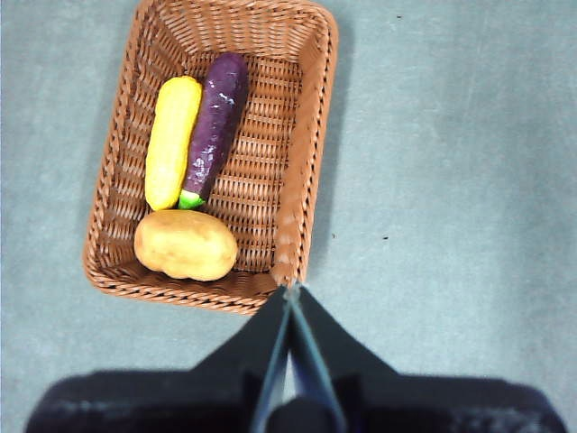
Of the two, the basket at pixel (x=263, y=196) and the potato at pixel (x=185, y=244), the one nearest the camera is the potato.
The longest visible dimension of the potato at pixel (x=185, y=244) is 4 inches.
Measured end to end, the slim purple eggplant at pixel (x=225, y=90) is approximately 6 inches.
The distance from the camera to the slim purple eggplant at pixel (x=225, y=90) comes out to 15 inches.
